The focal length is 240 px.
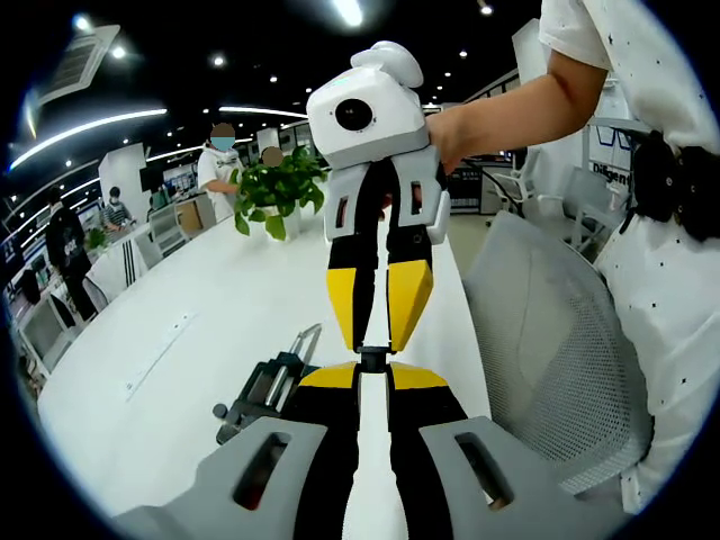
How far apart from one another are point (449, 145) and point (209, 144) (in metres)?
1.792

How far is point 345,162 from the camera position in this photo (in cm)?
15.7

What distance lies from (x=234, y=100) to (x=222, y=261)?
17.976 feet

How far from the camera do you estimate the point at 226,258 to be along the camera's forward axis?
0.714m

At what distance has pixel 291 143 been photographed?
17.963 feet

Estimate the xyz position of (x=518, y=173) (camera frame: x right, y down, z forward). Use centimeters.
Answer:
(168.3, -98.9, 216.8)

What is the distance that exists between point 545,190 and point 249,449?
8.897 ft

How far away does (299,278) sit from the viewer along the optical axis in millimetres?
539

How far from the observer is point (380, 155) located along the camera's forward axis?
15.0cm

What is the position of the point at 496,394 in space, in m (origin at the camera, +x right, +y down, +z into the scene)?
(0.167, 0.174, 0.243)

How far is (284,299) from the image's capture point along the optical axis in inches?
18.50

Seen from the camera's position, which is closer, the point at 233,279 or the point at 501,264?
the point at 501,264

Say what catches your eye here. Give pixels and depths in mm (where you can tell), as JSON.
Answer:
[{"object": "stopper", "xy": [371, 358], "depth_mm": 119}, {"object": "grey mesh chair", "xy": [551, 339]}]

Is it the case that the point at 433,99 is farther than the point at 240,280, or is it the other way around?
the point at 433,99

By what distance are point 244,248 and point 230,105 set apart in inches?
221.29

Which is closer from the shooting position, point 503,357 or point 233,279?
point 503,357

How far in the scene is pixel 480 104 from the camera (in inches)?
7.02

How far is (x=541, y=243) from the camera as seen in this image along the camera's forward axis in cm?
27.5
